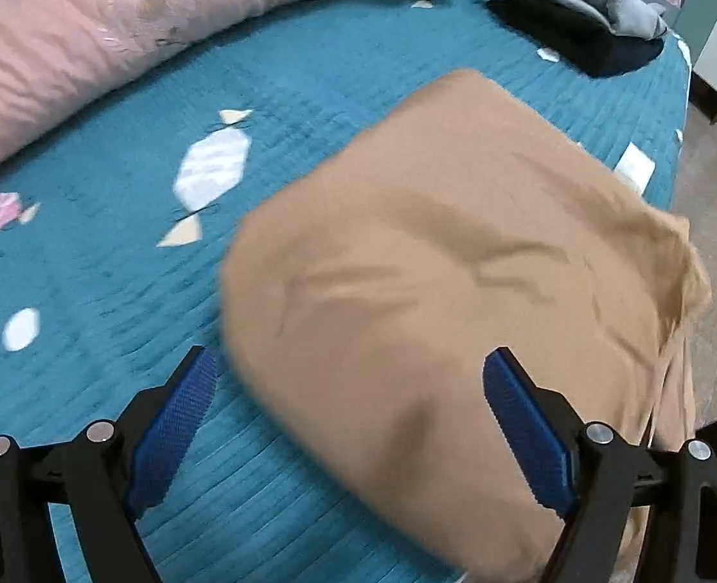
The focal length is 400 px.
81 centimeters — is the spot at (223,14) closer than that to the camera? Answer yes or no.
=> Yes.
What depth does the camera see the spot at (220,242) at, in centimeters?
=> 29.0
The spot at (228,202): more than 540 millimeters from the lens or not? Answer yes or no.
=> No.
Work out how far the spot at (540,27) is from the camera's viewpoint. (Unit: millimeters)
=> 432
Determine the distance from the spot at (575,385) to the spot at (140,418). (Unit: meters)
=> 0.168
